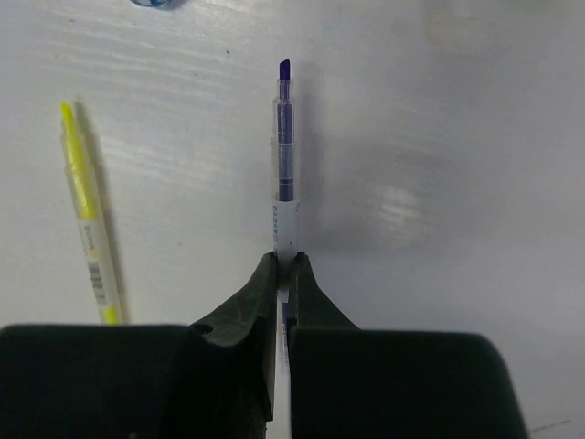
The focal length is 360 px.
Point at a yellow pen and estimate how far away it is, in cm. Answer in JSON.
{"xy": [79, 173], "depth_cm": 14.0}
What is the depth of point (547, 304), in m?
0.174
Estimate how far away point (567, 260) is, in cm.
16.1
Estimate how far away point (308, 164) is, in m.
0.141
